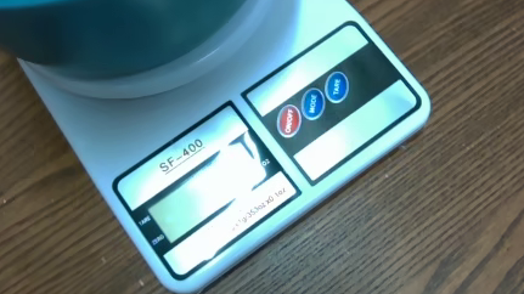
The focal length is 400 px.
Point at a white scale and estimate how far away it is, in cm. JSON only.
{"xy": [274, 112], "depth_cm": 18.6}
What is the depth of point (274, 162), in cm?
18.1
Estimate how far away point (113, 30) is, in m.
0.128
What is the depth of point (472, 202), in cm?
18.6
